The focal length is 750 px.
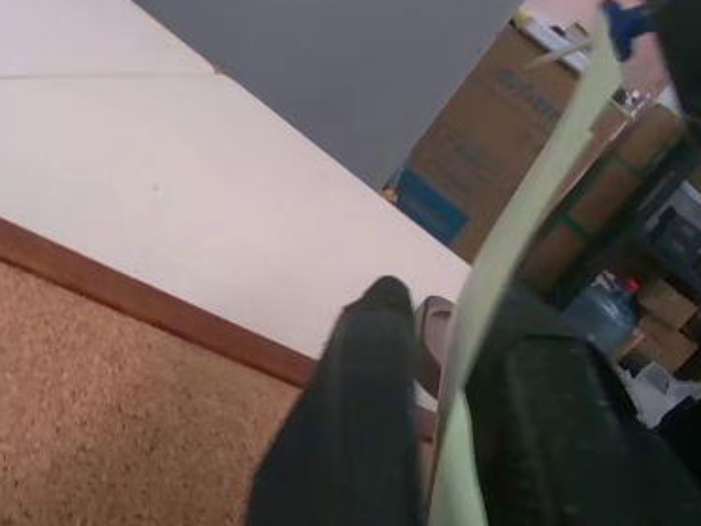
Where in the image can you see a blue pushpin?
(622, 25)

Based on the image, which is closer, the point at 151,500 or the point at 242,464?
the point at 151,500

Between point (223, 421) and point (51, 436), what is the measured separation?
55mm

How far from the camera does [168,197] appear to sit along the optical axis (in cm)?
35.0

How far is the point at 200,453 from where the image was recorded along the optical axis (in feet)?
0.675

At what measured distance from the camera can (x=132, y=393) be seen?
0.208 m

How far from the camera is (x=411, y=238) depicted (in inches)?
21.13

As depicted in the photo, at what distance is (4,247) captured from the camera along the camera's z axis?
8.70 inches

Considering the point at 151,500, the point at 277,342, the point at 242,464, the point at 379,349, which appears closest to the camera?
the point at 379,349

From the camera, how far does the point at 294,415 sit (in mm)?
73

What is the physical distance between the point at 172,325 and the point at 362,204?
29.8 cm

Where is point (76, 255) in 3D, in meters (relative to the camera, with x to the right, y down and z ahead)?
(-0.087, -0.002, 0.240)

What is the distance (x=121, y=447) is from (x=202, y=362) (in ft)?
0.171

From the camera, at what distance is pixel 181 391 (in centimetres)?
22.2

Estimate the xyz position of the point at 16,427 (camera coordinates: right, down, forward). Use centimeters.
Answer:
(-7.7, 3.8, 17.5)

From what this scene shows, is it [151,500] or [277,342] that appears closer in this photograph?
[151,500]

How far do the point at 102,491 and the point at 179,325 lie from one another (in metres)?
0.077

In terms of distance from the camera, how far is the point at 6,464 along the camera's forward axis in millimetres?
166
